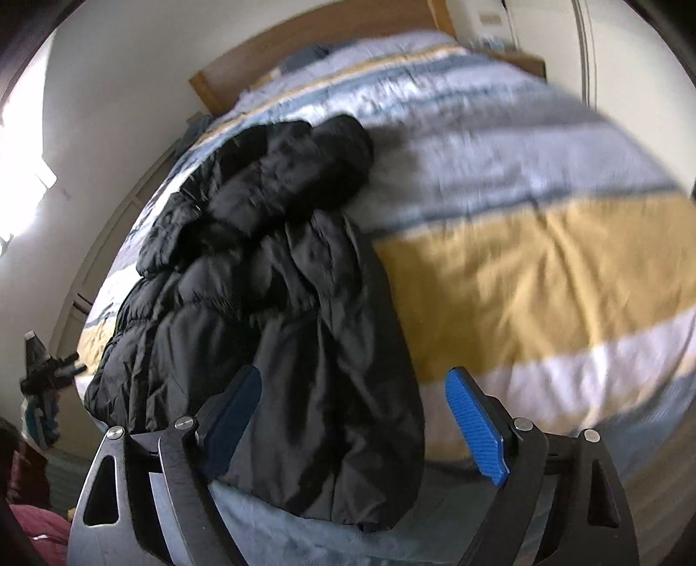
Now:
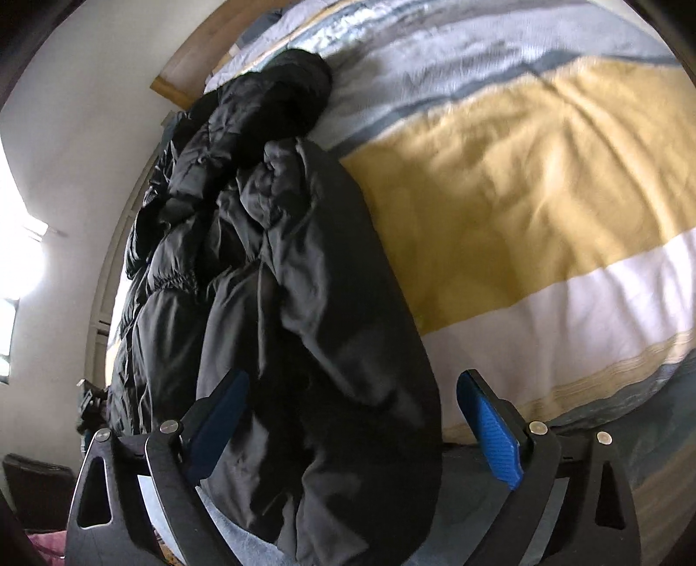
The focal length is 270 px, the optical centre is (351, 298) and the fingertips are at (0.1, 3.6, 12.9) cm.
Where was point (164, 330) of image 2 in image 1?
[208, 344]
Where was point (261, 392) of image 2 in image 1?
[320, 407]
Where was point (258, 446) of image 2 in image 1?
[314, 439]
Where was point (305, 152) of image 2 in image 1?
[356, 241]
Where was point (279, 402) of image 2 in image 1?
[330, 414]
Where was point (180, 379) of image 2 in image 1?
[217, 387]
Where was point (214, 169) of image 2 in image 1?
[266, 216]
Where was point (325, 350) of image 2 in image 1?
[368, 387]
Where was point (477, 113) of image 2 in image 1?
[482, 236]
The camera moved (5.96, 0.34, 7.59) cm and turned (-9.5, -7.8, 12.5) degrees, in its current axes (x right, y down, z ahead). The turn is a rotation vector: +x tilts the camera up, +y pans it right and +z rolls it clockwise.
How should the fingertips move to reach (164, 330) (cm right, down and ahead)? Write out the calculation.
In image 1: (208, 344)
Lens distortion: too large to triangulate
Depth by eye ≈ 19.8 cm
Right of the camera ≈ -16.8 cm
Down from the camera ≈ 2.9 cm
From the fingertips = (right, down, depth) − fingertips = (-16.8, 2.9, 19.8) − (0.1, 3.6, 12.9) = (-16.9, -0.7, 6.9) cm
Would closing now pinch that exact spot? no
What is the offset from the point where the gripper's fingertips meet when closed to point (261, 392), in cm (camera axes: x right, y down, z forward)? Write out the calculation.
In image 1: (320, 407)
Lens distortion: small
Without the rotation = (320, 407) rotated by (9.5, 7.8, -12.5) degrees = (376, 358)
Shift in x = 376 − 261 = 115 px
Pixels from centre = 376 − 351 = 25 px
Depth = (focal length × move right − pixels from centre × move ahead) ÷ shift = (270 × 5.96 − 25 × 7.59) ÷ 115 = (1609.2 − 189.75) ÷ 115 = 1419.45 ÷ 115 = 12.3 cm
Right of the camera ≈ -4.5 cm
Down from the camera ≈ 4.6 cm
From the fingertips = (right, down, depth) − fingertips = (-4.5, 4.6, 12.3) − (0.1, 3.6, 12.9) = (-4.6, 1.0, -0.6) cm
Would closing now pinch that exact spot? maybe
